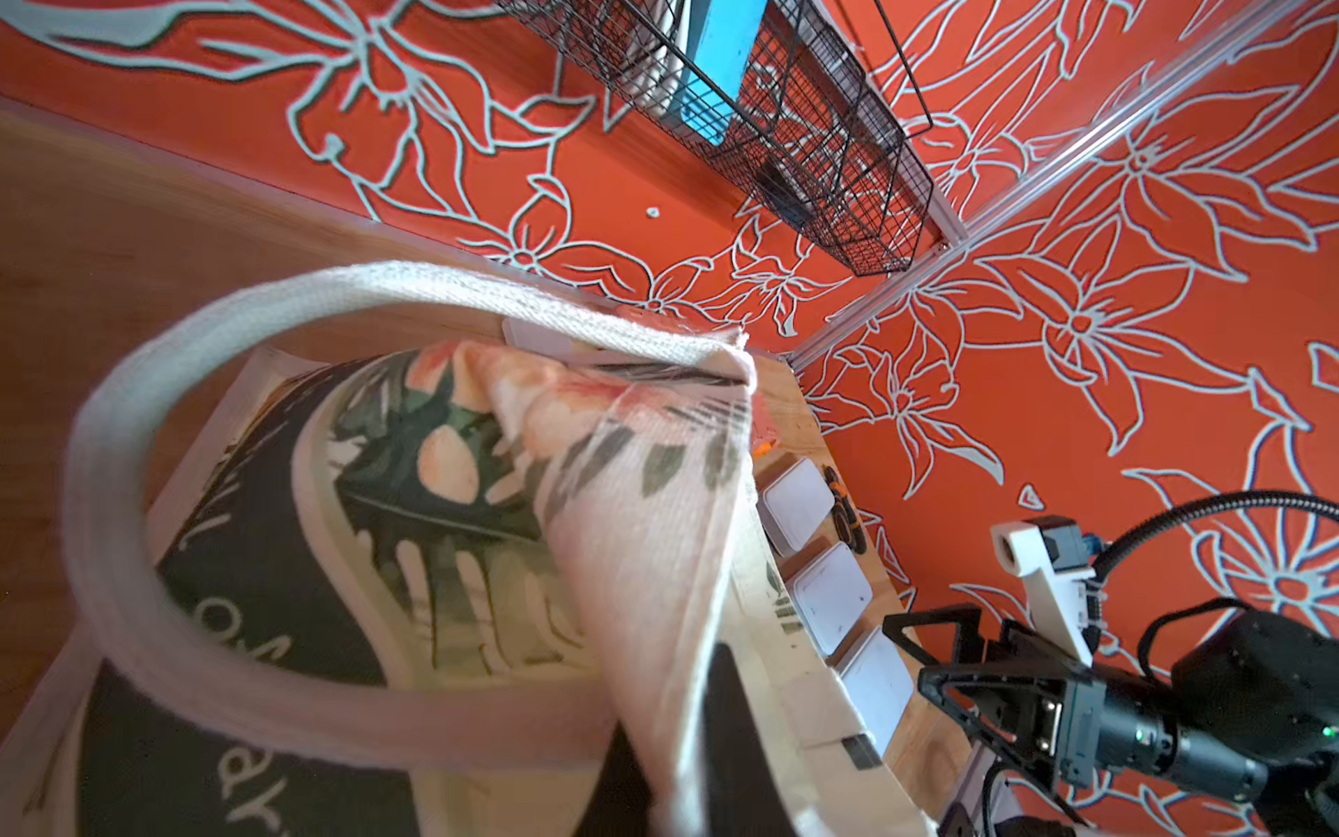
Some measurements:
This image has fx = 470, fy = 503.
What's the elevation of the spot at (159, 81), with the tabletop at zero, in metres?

0.041

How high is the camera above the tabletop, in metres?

0.363

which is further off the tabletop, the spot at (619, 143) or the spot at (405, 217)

spot at (619, 143)

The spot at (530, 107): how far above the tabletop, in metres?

0.166

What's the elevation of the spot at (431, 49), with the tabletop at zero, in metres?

0.164

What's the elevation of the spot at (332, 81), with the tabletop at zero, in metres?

0.100

